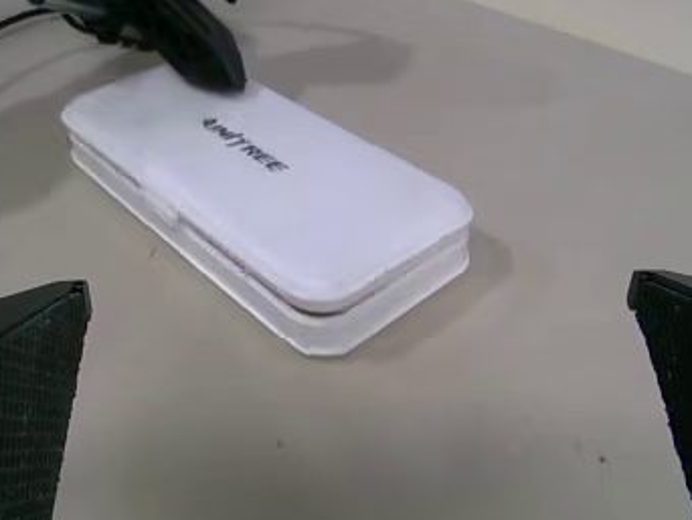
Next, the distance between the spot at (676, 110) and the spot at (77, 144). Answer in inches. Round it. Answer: 12in
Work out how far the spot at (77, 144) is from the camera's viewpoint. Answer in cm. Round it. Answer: 38cm
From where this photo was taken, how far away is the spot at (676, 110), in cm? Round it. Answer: 40cm
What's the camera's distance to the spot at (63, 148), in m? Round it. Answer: 0.40m
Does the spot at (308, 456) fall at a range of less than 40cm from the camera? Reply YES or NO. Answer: YES
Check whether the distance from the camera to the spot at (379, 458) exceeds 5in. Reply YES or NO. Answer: YES
